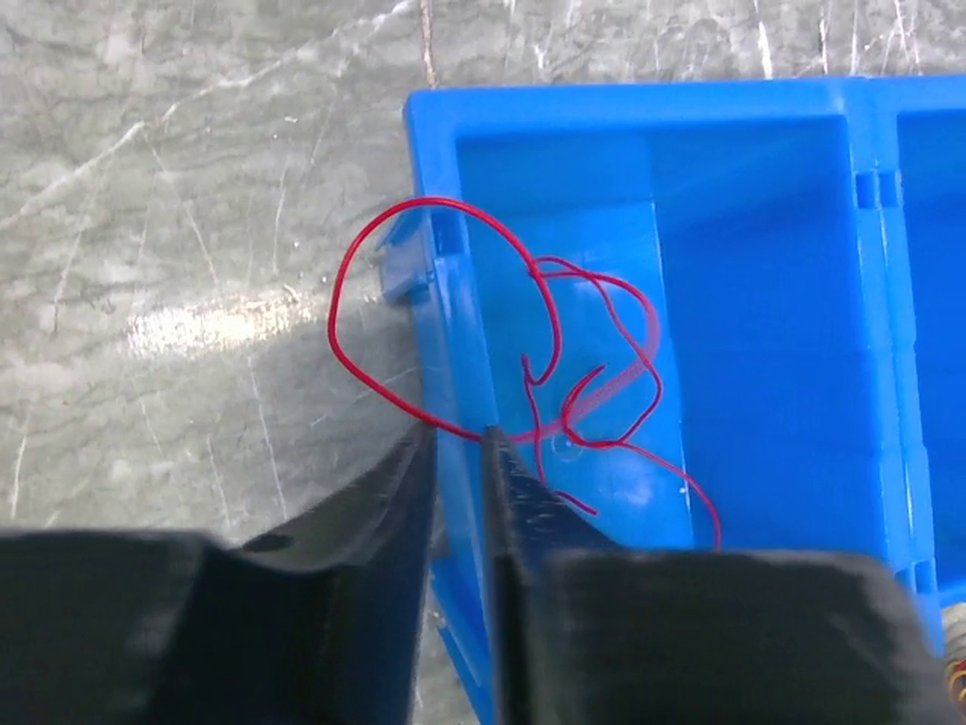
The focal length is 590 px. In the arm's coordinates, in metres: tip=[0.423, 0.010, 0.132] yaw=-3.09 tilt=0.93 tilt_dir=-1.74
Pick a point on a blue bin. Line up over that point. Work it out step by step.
Blue bin: pixel (740, 200)
Where the gripper would land: (452, 434)
Error right in the picture ~ 0.129 m
Error up in the picture ~ 0.087 m
Picture right, in the arm's axes = (cos(yaw), sin(yaw)) = (cos(-3.09), sin(-3.09)) = (-0.999, -0.052)
Picture up, in the arm's axes = (-sin(yaw), cos(yaw)) = (0.052, -0.999)
Move = error right * picture right + error up * picture up = 0.129 * (-0.999, -0.052) + 0.087 * (0.052, -0.999) = (-0.124, -0.094) m
Goal = tip + move = (0.423, 0.010) + (-0.124, -0.094) = (0.299, -0.084) m
Distance to move = sqrt((-0.124)**2 + (-0.094)**2) = 0.156 m
Lined up already (within 0.02 m)? 0.156 >= 0.02, so no
